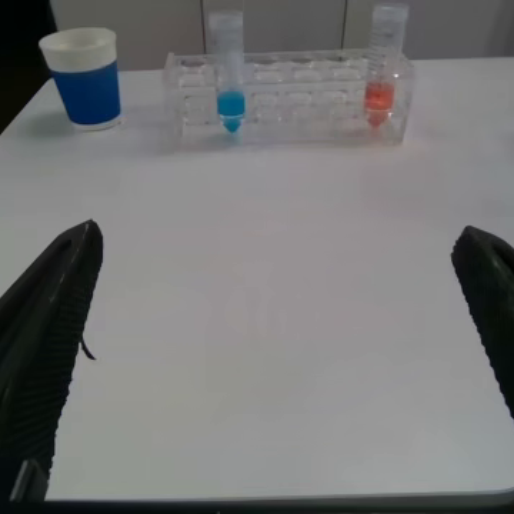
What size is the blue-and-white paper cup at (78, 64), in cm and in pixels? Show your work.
Real size ≈ 10.6 cm
Endpoints: (76, 29), (84, 129)
Apparent size = √((84 - 76)² + (129 - 29)²) = 100 px
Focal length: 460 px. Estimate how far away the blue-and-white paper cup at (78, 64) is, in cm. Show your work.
Depth = focal length × real size / apparent size = 460 × 10.6 / 100 = 48.8 cm
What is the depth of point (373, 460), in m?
0.227
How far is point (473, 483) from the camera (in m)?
0.216
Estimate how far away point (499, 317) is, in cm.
9.3
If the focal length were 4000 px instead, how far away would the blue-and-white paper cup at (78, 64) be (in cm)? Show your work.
Depth = focal length × real size / apparent size = 4000 × 10.6 / 100 = 424.0 cm
